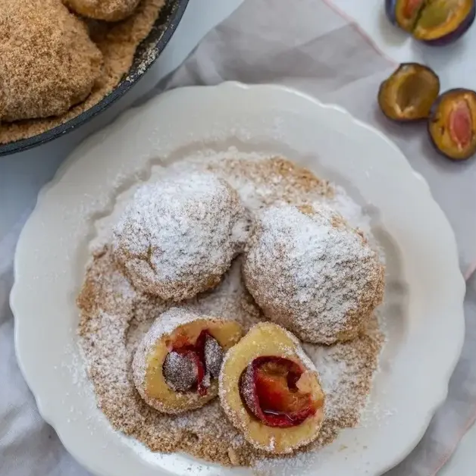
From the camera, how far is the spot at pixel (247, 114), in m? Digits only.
0.612
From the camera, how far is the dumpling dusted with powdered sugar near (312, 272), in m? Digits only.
0.561
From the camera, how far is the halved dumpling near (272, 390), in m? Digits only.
0.556
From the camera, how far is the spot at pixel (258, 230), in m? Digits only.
0.584
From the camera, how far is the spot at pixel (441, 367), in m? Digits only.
0.584
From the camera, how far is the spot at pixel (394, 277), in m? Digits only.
0.604
